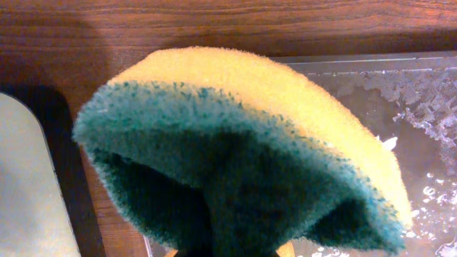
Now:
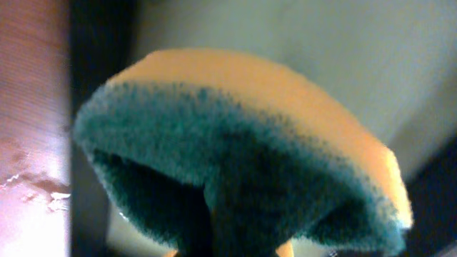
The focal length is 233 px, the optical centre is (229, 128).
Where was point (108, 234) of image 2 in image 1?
out of view
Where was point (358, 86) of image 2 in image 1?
[9, 143]
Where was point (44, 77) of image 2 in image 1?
out of view
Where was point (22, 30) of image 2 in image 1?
out of view
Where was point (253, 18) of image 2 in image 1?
out of view
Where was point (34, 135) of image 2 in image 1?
out of view
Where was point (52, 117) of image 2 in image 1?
out of view
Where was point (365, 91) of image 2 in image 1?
[16, 144]
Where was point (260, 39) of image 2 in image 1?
out of view
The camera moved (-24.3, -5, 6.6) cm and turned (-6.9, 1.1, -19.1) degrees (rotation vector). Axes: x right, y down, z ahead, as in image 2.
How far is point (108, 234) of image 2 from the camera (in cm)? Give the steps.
Same point in image 1: out of view, so can't triangulate
Estimated depth: about 19.5 cm
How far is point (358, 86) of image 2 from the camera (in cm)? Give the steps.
Same point in image 1: (9, 143)
Lens distortion: small
Without the rotation = (9, 143) rotated by (6.9, -1.1, 19.1) degrees = (8, 39)
Disparity in x = 8 - 358 = -350 px
Pixels from centre = 8 - 229 = -221 px
Depth = (focal length * move right - pixels from centre * move ahead) / disparity = (233 * (-24.3) - (-221) * 6.6) / (-350) = (-5661.9 - (-1458.6)) / (-350) = -4203.3 / (-350) = 12.0 cm
